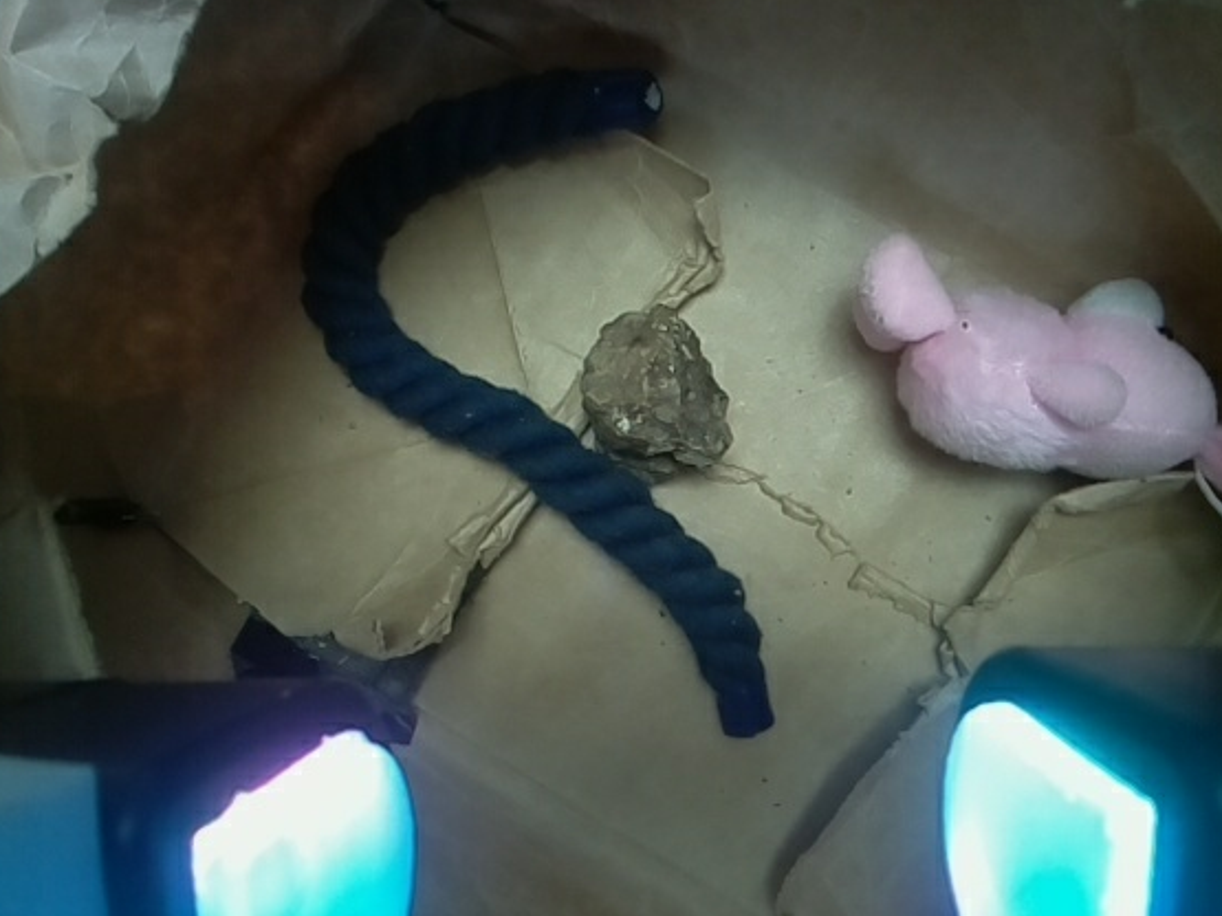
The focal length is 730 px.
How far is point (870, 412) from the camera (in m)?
0.168
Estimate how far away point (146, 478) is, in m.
0.191
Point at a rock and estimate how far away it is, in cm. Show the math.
Pixel: (655, 388)
Endpoints: (612, 322), (688, 468)
Apparent span = sqrt((688 - 612)^2 + (468 - 322)^2) = 165 px
Physical span ≈ 3.7 cm
Distance = focal length * physical span / apparent span = 730 * 3.7 / 165 = 16.4 cm
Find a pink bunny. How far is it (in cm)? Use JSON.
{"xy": [1044, 382], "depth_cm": 13.3}
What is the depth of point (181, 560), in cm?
19.0
